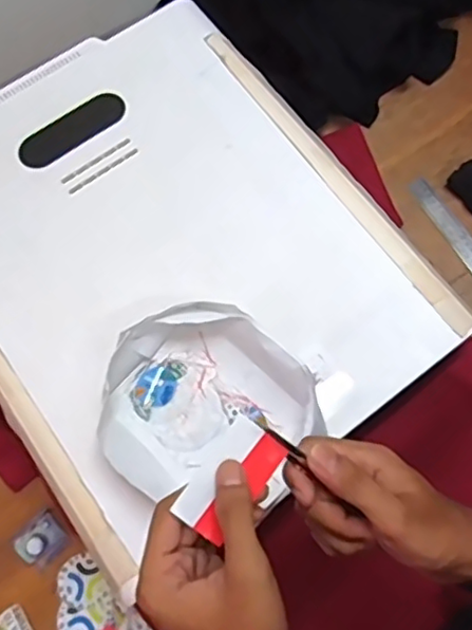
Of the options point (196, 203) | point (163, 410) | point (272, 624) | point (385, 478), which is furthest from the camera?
point (196, 203)

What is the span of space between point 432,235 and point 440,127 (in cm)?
15.8

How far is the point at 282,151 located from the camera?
652 mm

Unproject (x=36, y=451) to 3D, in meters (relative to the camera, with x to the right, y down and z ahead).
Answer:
(-0.176, 0.121, 0.595)

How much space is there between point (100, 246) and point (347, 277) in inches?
9.74

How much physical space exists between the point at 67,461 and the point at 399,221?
0.481 metres

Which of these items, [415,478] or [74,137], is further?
[74,137]

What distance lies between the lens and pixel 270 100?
0.675 m

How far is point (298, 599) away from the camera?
663 millimetres

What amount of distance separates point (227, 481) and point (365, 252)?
0.308 m

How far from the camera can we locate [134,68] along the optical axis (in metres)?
0.699

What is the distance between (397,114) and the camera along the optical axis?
0.836 metres

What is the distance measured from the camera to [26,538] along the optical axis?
711mm

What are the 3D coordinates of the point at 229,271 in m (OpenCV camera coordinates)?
(-0.006, -0.044, 0.629)

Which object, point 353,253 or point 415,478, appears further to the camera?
point 353,253

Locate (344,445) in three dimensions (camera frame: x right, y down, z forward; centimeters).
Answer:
(7.1, 8.5, 41.6)

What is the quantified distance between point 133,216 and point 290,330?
198 millimetres

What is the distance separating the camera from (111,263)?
644mm

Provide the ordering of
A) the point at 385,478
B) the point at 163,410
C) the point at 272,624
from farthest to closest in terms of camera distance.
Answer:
the point at 163,410 → the point at 385,478 → the point at 272,624

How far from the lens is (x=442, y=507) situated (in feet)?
1.291

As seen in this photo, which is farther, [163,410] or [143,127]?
[143,127]

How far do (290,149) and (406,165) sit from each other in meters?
0.237

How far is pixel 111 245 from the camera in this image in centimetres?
64.9
